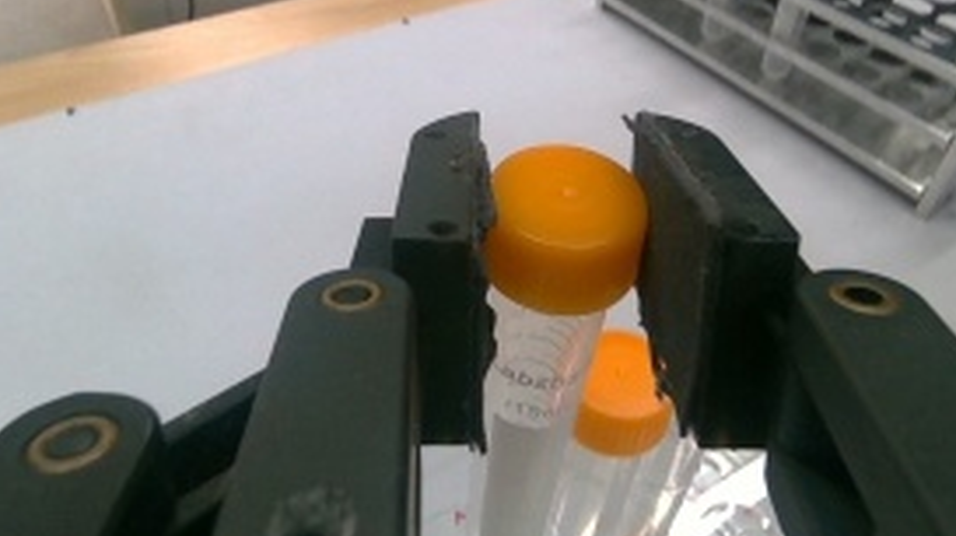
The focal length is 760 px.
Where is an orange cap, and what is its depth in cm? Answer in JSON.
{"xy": [565, 239], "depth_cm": 9.4}
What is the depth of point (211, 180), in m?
0.361
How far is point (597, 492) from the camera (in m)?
0.139
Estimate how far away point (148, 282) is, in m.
0.310
